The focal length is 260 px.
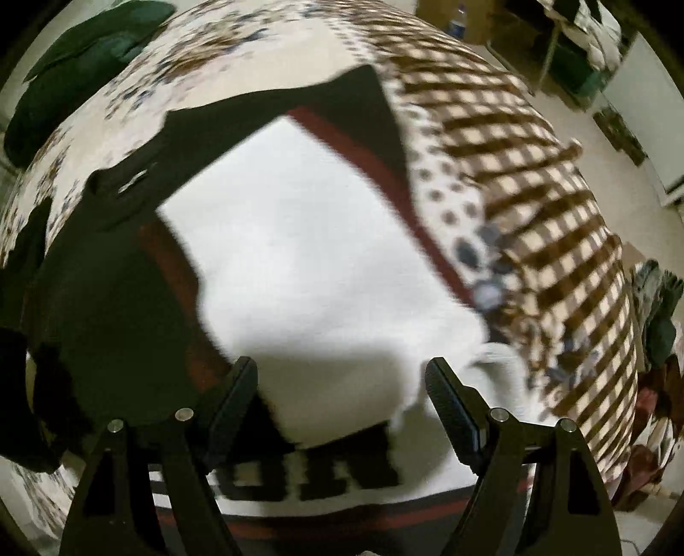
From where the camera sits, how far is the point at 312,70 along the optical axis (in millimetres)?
212

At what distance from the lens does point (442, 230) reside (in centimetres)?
17.7

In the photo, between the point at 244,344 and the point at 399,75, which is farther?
the point at 399,75

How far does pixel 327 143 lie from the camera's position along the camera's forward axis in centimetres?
16.2

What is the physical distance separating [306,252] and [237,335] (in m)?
0.062

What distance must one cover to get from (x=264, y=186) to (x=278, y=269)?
0.060 metres

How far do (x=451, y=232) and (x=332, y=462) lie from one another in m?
0.181

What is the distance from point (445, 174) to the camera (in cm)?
18.5

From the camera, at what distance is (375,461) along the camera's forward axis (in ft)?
0.485

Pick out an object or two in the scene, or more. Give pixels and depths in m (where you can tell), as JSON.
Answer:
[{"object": "brown checked blanket", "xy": [534, 180], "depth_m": 0.177}, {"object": "black collar", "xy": [124, 188]}]

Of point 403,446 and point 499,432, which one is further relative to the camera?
point 403,446

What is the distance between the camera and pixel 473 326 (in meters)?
0.140

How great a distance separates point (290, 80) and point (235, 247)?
20.6cm

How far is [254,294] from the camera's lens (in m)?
0.146

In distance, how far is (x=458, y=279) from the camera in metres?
0.150

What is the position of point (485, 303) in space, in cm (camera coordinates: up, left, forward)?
(-0.9, -10.3, 16.8)

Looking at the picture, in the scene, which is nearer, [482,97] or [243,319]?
[243,319]

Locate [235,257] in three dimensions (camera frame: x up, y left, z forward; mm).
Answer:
(21, 66, 153)
